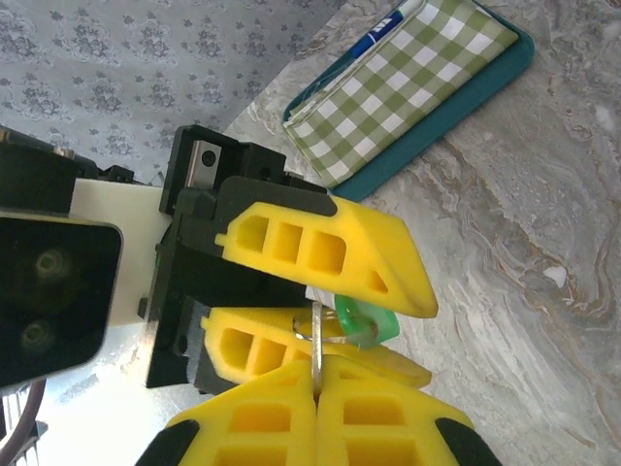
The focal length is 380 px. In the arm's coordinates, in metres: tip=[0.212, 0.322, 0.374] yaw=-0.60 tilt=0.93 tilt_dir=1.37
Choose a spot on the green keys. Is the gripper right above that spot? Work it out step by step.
Green keys: pixel (367, 323)
Where the gripper would land: (473, 383)
Error right in the picture ≈ 0.006 m (measured in the arm's xy plane; from this camera angle, the point appears left of the landing spot)
Error up in the picture ≈ 0.015 m
Picture right, in the arm's axes = (cos(yaw), sin(yaw)) = (cos(-0.60), sin(-0.60)) = (0.825, -0.565)
Picture up, in the arm's axes = (-sin(yaw), cos(yaw)) = (0.565, 0.825)
Move = error right × picture right + error up × picture up = 0.006 × (0.825, -0.565) + 0.015 × (0.565, 0.825) = (0.013, 0.009) m
New position = tip + move = (0.212, 0.322) + (0.013, 0.009) = (0.225, 0.331) m
Length of the move = √(0.013² + 0.009²) = 0.016 m
Lined up (within 0.02 m)? 0.016 < 0.02, so yes
